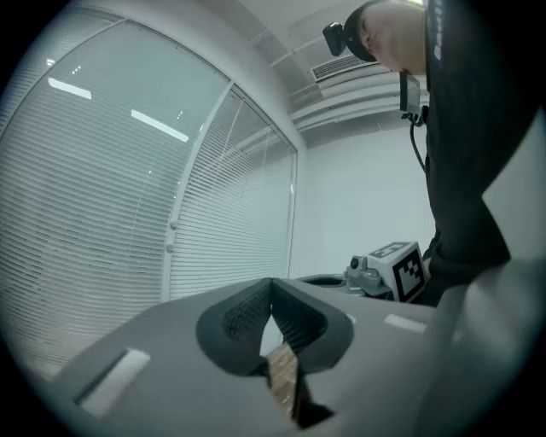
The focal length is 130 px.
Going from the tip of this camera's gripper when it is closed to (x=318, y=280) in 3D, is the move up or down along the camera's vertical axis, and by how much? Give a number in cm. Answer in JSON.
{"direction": "down", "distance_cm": 4.2}

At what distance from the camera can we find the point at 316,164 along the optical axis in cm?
152.9

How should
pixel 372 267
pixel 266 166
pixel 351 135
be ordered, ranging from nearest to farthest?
pixel 372 267
pixel 266 166
pixel 351 135

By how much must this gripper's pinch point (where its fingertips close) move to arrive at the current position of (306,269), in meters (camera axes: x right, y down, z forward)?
(0.325, 0.466, 1.107)

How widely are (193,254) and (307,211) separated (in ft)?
3.868

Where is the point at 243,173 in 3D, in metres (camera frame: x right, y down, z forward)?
(-0.194, -0.287, 0.802)

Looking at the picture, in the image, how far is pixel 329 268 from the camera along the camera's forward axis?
1124mm

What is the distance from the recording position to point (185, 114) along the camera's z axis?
464 mm

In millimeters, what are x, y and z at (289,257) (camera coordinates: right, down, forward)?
(152, 373, 1171)

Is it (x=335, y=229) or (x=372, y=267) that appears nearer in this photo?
(x=372, y=267)

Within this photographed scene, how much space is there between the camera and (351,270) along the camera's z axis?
0.161 meters

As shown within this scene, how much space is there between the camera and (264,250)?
0.923 m

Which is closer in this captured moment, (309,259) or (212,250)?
(212,250)

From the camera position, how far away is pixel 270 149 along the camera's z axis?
3.400 feet

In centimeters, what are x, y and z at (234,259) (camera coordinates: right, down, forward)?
(-22.5, 23.8, 70.3)

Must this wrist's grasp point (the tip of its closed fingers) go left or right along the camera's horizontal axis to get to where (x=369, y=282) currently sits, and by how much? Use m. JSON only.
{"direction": "right", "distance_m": 0.103}

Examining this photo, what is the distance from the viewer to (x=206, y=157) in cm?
59.5

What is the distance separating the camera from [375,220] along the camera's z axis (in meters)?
1.039

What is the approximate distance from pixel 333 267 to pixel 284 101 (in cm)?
200.1

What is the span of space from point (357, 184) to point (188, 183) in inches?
58.05

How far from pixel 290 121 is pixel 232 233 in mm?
1494

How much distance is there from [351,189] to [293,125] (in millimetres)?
1054

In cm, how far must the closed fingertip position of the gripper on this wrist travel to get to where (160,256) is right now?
53.0

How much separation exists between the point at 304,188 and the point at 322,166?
14.20 inches

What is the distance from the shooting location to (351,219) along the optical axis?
1.153 metres

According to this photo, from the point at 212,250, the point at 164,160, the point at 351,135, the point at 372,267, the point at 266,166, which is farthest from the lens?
the point at 351,135

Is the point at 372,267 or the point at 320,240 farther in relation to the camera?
the point at 320,240
